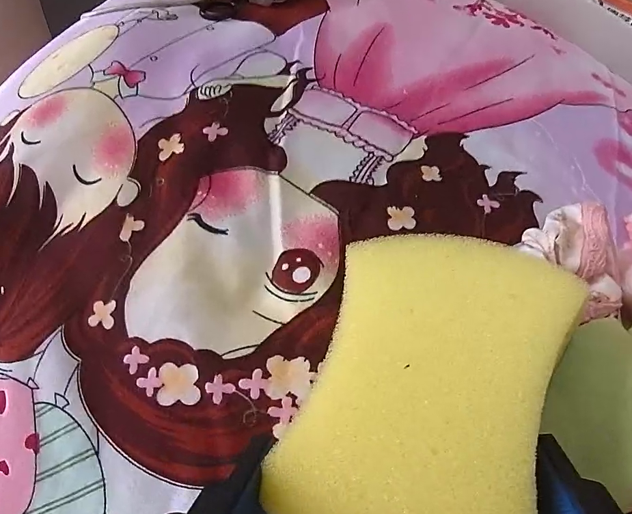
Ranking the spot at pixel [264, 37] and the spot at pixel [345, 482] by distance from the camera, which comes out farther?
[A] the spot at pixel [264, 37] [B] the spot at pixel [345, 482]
A

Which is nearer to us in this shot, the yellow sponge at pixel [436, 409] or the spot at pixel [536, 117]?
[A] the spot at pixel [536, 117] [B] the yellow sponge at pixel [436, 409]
B

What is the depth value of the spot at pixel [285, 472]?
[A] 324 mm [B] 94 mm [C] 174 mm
B

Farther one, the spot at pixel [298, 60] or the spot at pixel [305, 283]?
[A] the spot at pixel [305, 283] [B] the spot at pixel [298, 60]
B

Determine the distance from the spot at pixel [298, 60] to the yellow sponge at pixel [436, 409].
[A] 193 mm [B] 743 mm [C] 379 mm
A

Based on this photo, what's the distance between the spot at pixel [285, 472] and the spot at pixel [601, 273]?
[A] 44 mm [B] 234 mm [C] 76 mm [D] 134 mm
D

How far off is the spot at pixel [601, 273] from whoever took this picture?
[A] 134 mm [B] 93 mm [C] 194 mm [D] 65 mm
A

